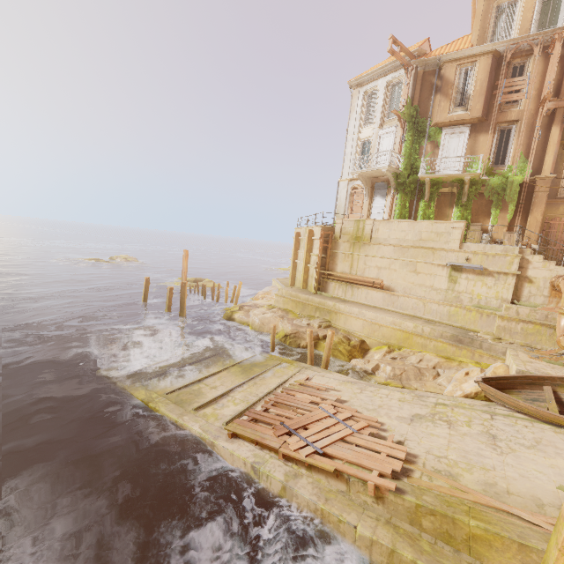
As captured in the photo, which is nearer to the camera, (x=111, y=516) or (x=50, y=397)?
(x=111, y=516)

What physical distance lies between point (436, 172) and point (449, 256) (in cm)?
828

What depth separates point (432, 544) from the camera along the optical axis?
5.95m

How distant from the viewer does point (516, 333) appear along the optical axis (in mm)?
13234

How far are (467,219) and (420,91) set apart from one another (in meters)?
10.2

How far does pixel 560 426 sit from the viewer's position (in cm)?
868

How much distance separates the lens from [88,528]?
272 inches

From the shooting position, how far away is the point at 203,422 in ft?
32.0

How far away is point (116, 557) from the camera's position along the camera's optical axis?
6.30m

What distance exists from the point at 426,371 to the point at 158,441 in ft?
38.2

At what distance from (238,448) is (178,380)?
536 cm

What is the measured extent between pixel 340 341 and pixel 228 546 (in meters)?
11.3

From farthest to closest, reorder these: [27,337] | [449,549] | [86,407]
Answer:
[27,337] > [86,407] > [449,549]

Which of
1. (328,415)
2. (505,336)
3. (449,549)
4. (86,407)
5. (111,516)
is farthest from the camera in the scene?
(505,336)

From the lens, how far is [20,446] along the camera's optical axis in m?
9.27

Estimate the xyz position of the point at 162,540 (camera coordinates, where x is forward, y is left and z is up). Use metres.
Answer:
(6.63, 2.81, -6.08)

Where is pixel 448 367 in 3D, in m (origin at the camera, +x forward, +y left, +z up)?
(13.23, -7.80, -4.03)

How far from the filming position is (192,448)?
9211 mm

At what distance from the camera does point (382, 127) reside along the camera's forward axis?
23.1 meters

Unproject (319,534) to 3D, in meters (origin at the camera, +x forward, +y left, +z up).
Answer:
(6.75, -0.90, -6.04)

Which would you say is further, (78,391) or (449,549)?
(78,391)

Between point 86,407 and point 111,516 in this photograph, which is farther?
point 86,407

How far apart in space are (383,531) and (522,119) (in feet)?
77.3
